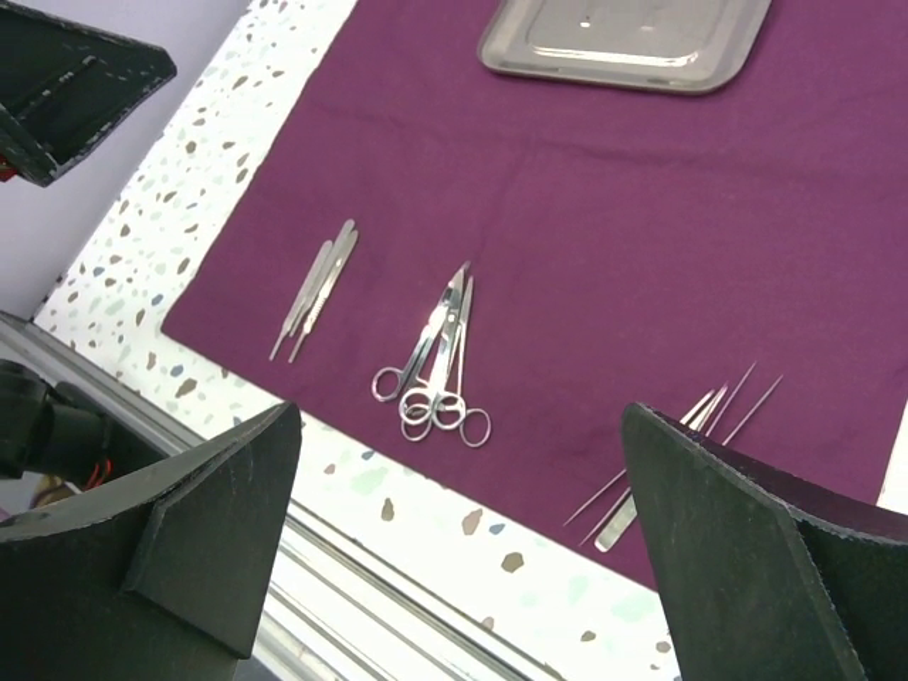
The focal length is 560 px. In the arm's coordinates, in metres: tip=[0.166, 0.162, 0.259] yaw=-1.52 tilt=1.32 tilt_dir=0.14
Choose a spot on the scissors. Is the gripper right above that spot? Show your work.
Scissors: at (441, 356)
Where the gripper would land: (595, 523)
Error right in the image ≈ -0.106 m
Error up in the image ≈ 0.131 m
Image right, in the arm's axes = (cos(yaw), sin(yaw)) = (cos(-1.52), sin(-1.52)) = (0.051, -0.999)
Image up, in the arm's axes = (-sin(yaw), cos(yaw)) = (0.999, 0.051)
Move = error right · image right + error up · image up = -0.106 · (0.051, -0.999) + 0.131 · (0.999, 0.051) = (0.125, 0.113) m
Target = tip + move = (0.166, 0.162) + (0.125, 0.113) = (0.291, 0.275) m
Distance to move = √(0.125² + 0.113²) = 0.169 m
Lined up (within 0.02 m)? 0.169 ≥ 0.02, so no
